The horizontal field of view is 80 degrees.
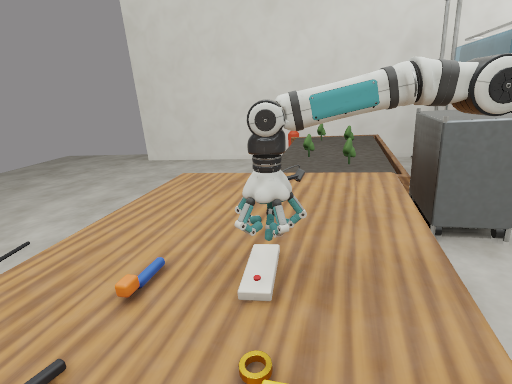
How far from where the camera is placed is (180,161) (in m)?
6.282

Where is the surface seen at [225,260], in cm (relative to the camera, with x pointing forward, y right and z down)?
(76.7, -7.6, 17.2)

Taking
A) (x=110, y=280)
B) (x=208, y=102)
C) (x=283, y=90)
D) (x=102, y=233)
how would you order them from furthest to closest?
1. (x=208, y=102)
2. (x=283, y=90)
3. (x=102, y=233)
4. (x=110, y=280)

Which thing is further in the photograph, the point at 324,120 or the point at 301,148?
the point at 301,148

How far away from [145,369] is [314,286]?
1.138ft

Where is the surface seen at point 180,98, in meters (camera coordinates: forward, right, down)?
(6.004, -1.481, -1.834)

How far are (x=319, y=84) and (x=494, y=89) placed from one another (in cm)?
510.8

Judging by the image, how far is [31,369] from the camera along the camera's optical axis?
489 mm

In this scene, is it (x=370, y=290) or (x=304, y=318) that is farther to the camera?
(x=370, y=290)

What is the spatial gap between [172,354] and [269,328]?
16.6 centimetres

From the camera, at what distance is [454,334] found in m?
0.496

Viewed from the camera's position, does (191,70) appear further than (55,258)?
Yes

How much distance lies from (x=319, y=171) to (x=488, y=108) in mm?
2143

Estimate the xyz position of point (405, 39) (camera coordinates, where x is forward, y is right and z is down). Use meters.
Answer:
(4.761, 2.326, -2.372)

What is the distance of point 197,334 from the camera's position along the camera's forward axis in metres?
0.536

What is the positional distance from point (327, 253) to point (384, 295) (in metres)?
0.188

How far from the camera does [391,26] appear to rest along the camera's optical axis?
475.4cm

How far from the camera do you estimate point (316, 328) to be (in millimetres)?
529

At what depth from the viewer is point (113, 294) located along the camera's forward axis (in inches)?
26.17

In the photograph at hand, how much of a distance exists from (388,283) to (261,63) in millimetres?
5380

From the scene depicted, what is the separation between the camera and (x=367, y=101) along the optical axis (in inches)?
21.59

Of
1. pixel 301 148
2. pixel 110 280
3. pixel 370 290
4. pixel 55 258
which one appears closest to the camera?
pixel 370 290

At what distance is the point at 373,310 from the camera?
1.842ft
